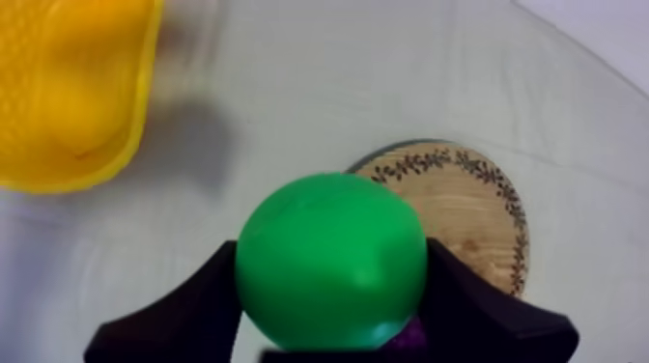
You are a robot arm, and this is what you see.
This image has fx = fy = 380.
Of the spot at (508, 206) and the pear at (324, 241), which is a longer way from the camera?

The spot at (508, 206)

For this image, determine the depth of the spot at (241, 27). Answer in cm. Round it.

37cm

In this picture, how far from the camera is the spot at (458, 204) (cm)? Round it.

44cm

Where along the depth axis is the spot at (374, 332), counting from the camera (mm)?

112mm

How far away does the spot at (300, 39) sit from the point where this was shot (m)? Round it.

0.39m

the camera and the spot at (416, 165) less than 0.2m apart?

No

